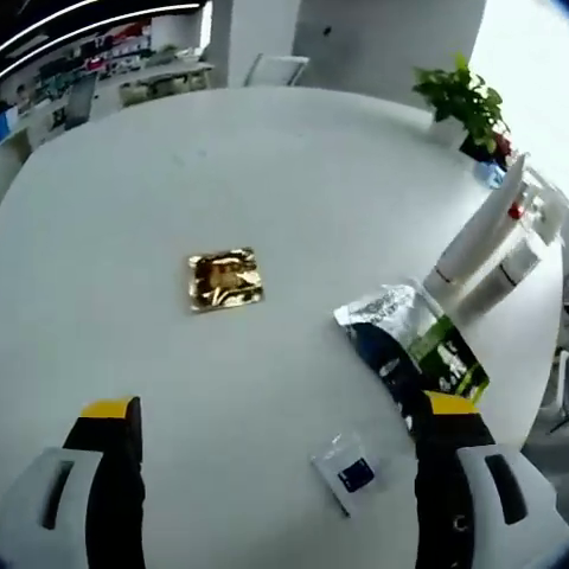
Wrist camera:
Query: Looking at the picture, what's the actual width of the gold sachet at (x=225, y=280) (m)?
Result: Maybe 0.064 m.
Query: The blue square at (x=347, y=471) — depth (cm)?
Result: Close to 14.0 cm.
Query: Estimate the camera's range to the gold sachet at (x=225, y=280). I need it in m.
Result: Close to 0.219 m.
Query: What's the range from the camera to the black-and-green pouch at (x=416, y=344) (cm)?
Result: 19.6 cm from the camera.
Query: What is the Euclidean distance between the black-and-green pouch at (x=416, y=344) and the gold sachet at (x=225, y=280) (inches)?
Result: Roughly 7.2 in.
